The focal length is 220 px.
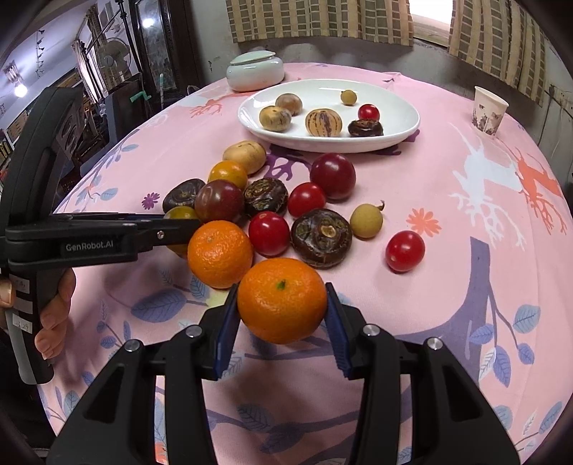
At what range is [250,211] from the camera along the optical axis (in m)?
0.18

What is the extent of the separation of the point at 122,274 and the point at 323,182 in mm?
209

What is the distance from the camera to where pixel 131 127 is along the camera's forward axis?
1.39 meters

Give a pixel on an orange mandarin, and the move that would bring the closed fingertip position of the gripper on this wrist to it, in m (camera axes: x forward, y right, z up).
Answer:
(282, 300), offset (-0.038, -0.002, 0.008)

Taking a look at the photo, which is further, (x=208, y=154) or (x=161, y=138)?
(x=161, y=138)

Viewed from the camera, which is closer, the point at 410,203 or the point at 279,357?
the point at 279,357

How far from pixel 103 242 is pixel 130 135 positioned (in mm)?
447

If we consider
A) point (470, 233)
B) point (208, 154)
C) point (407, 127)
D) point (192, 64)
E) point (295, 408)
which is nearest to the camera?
point (295, 408)

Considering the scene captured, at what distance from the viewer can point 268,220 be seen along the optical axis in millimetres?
152

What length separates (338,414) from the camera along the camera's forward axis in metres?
0.09

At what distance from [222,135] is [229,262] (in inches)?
9.36

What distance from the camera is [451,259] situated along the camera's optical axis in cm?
14.0

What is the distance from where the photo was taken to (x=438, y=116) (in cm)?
27.5

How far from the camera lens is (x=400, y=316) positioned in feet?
0.41

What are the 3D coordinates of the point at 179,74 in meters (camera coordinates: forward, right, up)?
(1.032, -0.673, 1.030)

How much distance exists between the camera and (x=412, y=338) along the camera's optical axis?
0.375 feet

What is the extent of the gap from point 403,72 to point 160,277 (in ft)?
3.69

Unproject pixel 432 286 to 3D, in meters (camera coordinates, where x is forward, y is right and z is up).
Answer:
(0.132, 0.109, -0.039)
